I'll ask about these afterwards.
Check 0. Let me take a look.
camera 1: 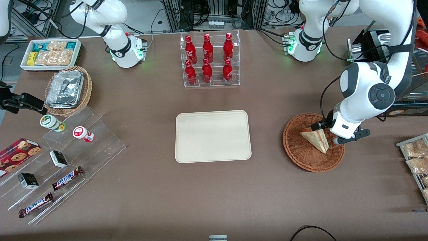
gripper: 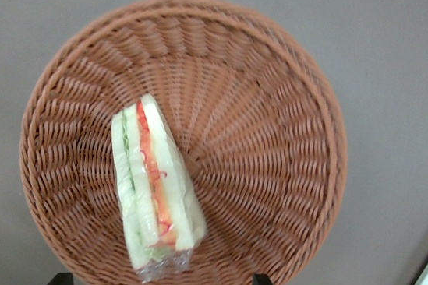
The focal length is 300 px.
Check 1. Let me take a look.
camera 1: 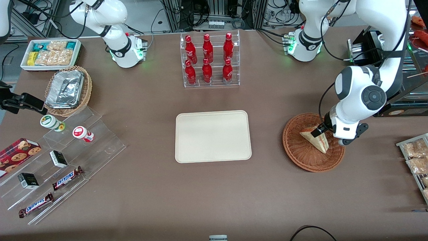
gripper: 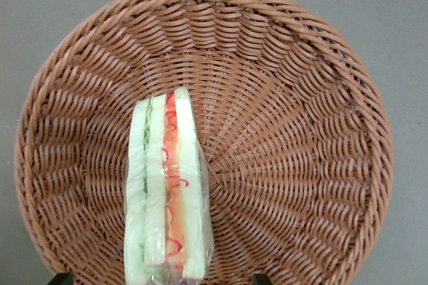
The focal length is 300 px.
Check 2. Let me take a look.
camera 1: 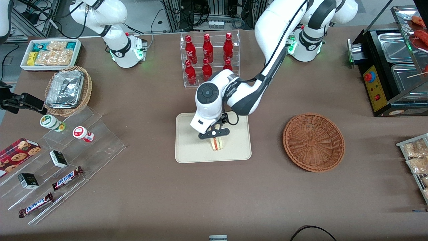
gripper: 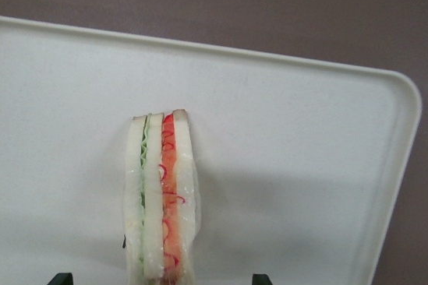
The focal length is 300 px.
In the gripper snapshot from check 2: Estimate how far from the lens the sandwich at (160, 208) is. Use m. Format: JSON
{"value_m": 0.198}
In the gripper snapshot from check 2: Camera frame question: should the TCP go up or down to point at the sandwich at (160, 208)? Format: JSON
{"value": "up"}
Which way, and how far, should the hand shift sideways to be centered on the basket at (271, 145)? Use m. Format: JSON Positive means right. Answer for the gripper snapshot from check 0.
{"right_m": 0.096}
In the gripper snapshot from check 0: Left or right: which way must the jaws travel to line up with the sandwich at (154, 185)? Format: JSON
{"value": "left"}
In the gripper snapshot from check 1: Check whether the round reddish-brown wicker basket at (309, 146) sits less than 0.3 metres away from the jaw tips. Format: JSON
{"value": true}
